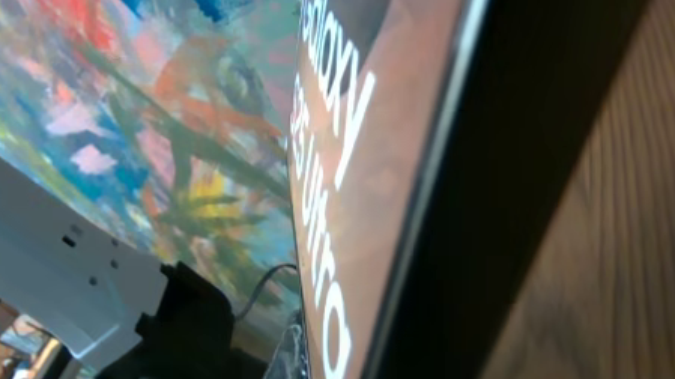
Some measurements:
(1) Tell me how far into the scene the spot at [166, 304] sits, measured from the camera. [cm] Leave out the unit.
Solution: 31
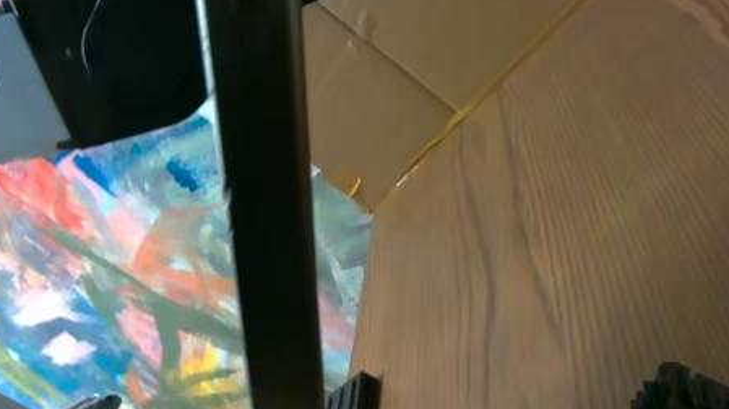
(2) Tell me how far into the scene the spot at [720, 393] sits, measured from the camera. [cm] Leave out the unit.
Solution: 8
